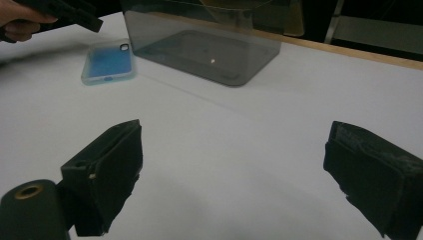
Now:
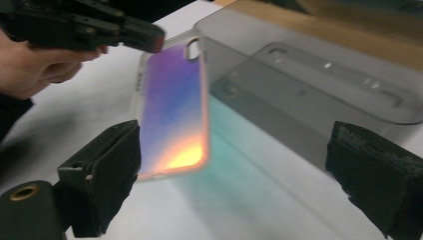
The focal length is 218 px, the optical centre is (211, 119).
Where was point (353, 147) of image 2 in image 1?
on the gripper
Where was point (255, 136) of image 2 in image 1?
[171, 72]
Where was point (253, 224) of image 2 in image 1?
[169, 111]
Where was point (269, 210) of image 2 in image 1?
[181, 104]
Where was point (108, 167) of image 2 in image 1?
on the gripper
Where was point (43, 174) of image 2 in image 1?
out of view
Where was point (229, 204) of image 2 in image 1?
[150, 105]
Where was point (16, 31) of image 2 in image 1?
out of view
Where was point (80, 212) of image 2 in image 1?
on the gripper
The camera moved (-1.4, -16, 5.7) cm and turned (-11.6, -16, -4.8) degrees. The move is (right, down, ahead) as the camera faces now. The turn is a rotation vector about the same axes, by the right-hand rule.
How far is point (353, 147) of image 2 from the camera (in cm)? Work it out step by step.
Match in image 1: it moves with the camera, so can't triangulate
Depth ≈ 7.5 cm
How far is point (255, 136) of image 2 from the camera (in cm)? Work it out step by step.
Match in image 1: (171, 72)
Lens distortion: small
With the camera's turn undone = (171, 72) rotated by (11.6, 16, 4.8) degrees = (238, 23)
Parallax in y = 23 − 136 = -113 px
Pixels from centre = 23 − 119 = -96 px
Depth = (focal length × move down − pixels from centre × move ahead) / parallax = (218 × (-16) − (-96) × 5.7) / (-113) = (-3488 − (-547.2)) / (-113) = -2940.8 / (-113) = 26.0 cm
